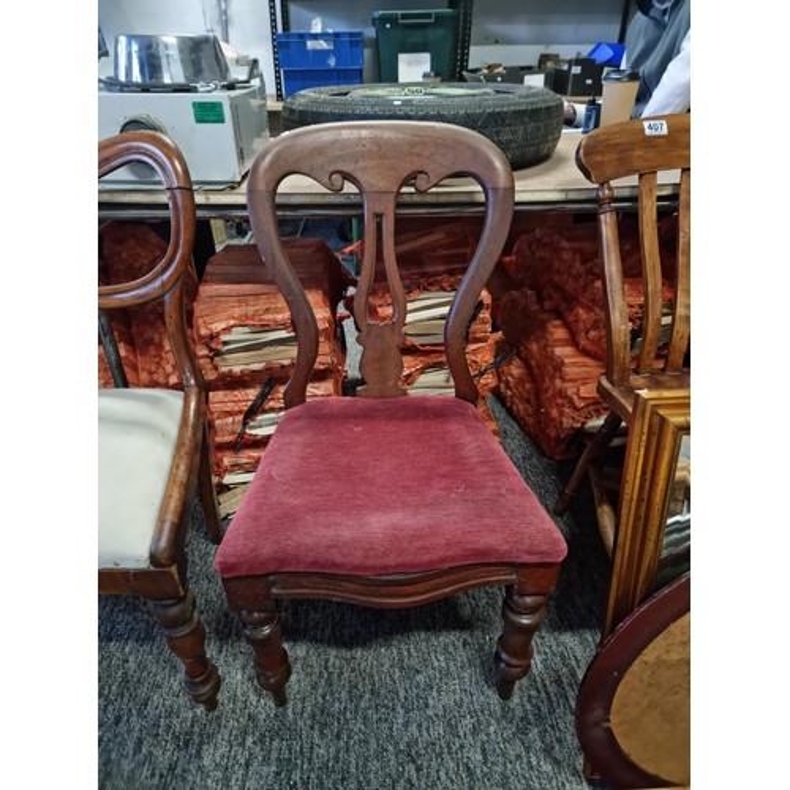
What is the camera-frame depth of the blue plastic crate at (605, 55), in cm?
281.6
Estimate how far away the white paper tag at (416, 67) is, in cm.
285.5
